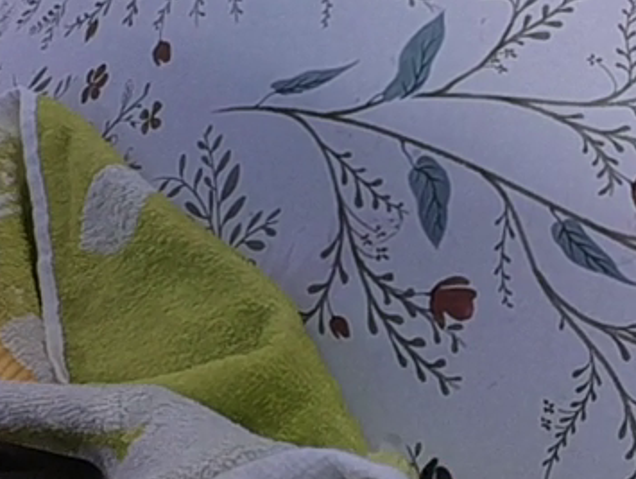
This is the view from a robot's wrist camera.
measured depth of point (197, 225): 182 mm.
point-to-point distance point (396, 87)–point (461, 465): 99 mm.
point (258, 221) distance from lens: 176 mm.
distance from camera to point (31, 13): 286 mm.
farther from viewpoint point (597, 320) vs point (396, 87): Point (396, 87).
